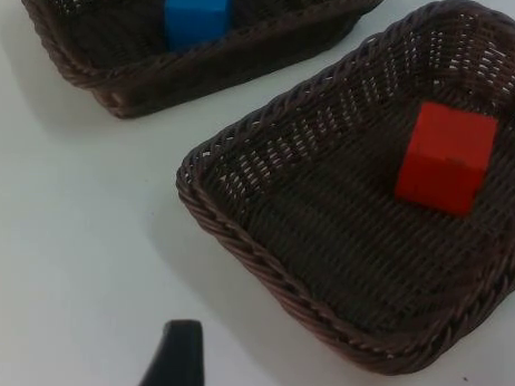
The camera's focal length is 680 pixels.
Question: Length of the red cube @ 445,165 (longest side)? Reply in plain English.
Answer: It's about 6.7 cm long.

